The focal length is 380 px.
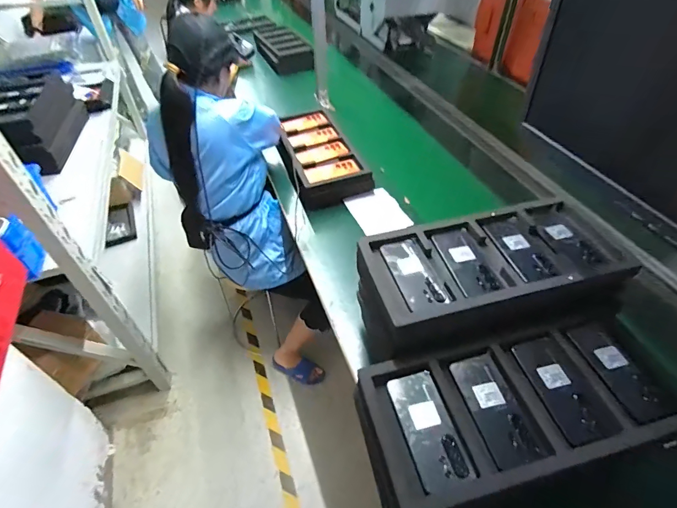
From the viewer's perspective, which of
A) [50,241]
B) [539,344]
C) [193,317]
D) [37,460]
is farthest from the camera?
[193,317]

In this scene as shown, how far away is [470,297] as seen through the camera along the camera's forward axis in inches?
26.48

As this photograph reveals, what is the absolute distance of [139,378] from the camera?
4.923ft

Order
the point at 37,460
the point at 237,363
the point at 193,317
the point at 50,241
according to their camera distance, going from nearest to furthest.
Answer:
the point at 37,460, the point at 50,241, the point at 237,363, the point at 193,317

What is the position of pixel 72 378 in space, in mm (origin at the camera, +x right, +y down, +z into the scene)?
(-953, 447, 1359)

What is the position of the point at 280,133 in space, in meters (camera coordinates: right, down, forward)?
(-0.202, -0.417, 1.316)

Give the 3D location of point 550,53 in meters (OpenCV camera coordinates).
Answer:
(0.316, -0.300, 0.568)

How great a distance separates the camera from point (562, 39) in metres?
0.548

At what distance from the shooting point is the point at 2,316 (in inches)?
26.12

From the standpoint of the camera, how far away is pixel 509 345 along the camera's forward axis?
680 mm

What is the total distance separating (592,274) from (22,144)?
67.02 inches

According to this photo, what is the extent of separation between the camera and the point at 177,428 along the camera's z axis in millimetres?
1513

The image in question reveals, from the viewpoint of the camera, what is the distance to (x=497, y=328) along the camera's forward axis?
0.666m

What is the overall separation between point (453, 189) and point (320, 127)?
0.651 meters

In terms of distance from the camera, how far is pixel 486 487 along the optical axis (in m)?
0.524

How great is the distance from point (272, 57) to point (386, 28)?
66.5cm

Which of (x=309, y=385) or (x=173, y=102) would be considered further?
(x=309, y=385)

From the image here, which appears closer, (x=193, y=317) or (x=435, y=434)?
(x=435, y=434)

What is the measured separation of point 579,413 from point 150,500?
4.506ft

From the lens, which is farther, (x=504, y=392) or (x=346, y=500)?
(x=346, y=500)

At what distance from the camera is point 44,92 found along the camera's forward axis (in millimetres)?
1490

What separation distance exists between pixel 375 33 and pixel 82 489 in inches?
97.30

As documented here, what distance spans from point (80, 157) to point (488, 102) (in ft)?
6.543
